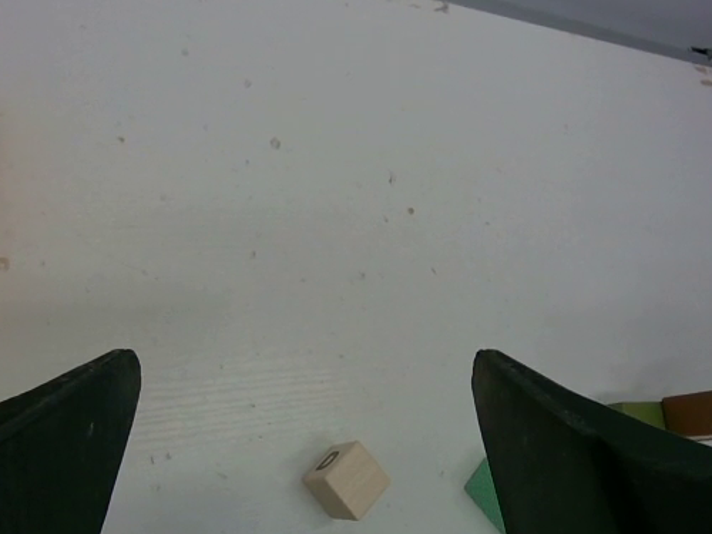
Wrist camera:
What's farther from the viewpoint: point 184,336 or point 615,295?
Looks like point 615,295.

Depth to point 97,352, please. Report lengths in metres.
Close to 0.278 m.

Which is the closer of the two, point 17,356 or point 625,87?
Point 17,356 sits closer.

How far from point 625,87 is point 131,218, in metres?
It comes to 0.538 m.

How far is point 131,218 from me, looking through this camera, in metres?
0.311 m, roughly.

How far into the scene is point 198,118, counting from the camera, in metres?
That's 0.354 m.

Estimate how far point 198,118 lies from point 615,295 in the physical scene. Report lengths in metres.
Close to 0.372 m.

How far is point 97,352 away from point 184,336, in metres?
Close to 0.046 m.

